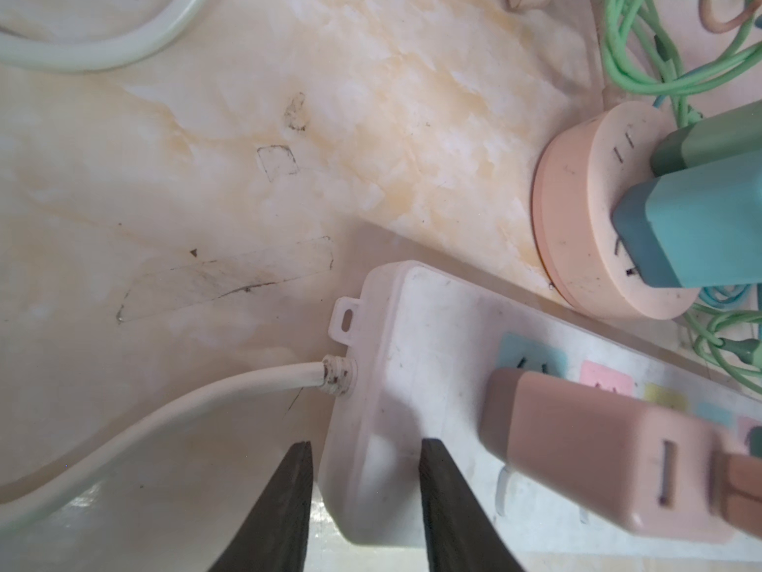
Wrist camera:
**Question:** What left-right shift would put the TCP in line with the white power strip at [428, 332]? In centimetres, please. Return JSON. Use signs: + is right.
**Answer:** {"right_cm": 2.2}

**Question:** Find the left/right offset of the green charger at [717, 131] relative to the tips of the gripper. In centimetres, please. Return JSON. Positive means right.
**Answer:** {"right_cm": 15.3}

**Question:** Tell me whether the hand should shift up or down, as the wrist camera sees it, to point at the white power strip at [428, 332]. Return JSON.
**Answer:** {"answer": "up"}

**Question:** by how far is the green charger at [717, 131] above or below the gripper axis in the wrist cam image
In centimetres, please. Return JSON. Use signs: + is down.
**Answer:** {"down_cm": -7.5}

